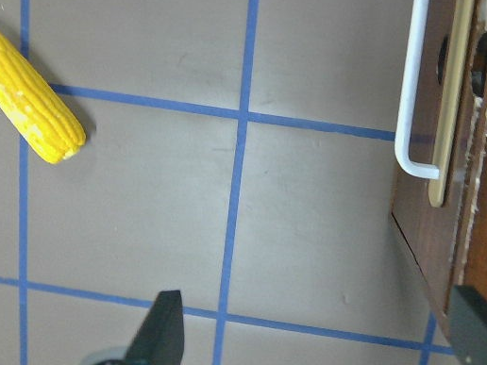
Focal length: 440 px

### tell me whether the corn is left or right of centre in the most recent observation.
left

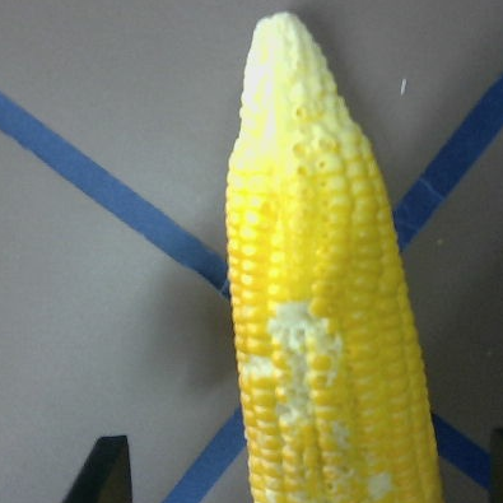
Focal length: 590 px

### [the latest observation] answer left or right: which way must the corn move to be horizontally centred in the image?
left

